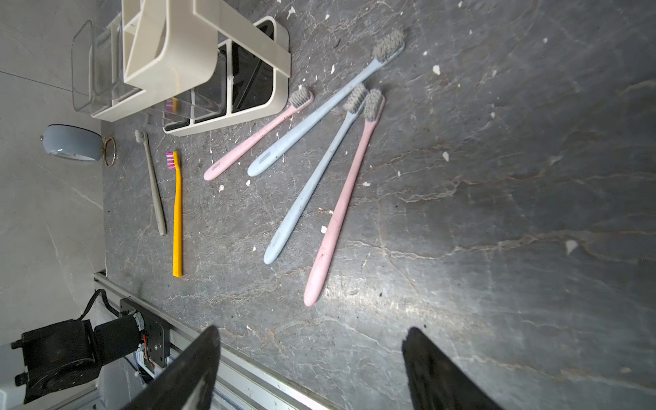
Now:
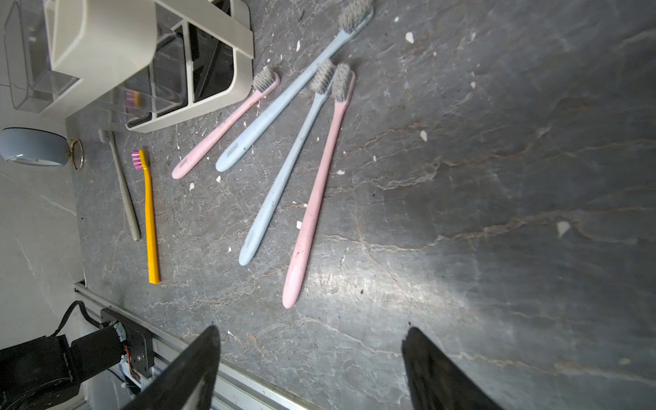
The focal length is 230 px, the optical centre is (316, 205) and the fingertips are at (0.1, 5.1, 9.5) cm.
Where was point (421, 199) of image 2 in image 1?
[440, 213]
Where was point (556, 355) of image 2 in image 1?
[562, 361]
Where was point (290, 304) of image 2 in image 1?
[311, 302]
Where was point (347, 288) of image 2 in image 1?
[367, 290]
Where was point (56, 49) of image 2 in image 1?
[130, 66]
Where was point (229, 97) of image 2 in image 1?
[266, 110]
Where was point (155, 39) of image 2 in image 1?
[215, 60]
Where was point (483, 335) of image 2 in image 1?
[494, 340]
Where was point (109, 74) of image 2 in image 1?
[169, 87]
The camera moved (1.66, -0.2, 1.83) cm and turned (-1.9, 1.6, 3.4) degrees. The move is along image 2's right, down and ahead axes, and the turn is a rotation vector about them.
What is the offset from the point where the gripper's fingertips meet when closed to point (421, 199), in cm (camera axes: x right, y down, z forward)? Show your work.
Match in image 1: (440, 213)
Lens distortion: small
Without the rotation = (440, 213) rotated by (1.9, -1.6, -3.4) degrees = (432, 198)
Parallax in x = 432 - 421 = 11 px
Pixels from centre = 432 - 316 = 116 px
Depth = (focal length * move right - pixels from centre * move ahead) / parallax = (230 * 1.66 - 116 * 1.83) / 11 = (381.8 - 212.28) / 11 = 169.52 / 11 = 15.4 cm
Right of the camera = (x - centre x) * depth / focal length = (421 - 316) * 15.4 / 230 = 7.0 cm
Down from the camera = (y - centre y) * depth / focal length = (199 - 205) * 15.4 / 230 = -0.4 cm
From the fingertips = (right, down, depth) - fingertips = (7.0, -0.4, 15.4) - (0.1, 5.1, 9.5) = (6.9, -5.5, 5.9) cm
Between the fingers? no
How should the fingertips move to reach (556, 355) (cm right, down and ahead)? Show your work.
Match in image 1: (562, 361)
Lens distortion: small
Without the rotation = (562, 361) rotated by (1.9, -1.6, -3.4) degrees = (552, 332)
Parallax in y = 332 - 355 = -23 px
Pixels from centre = 332 - 205 = 127 px
Depth = (focal length * move down - pixels from centre * move ahead) / parallax = (230 * (-0.2) - 127 * 1.83) / (-23) = (-46 - 232.41) / (-23) = -278.41 / (-23) = 12.1 cm
Right of the camera: about 12.7 cm
Down from the camera: about 7.4 cm
From the fingertips = (right, down, depth) - fingertips = (12.7, 7.4, 12.1) - (0.1, 5.1, 9.5) = (12.6, 2.3, 2.6) cm
Between the fingers? no
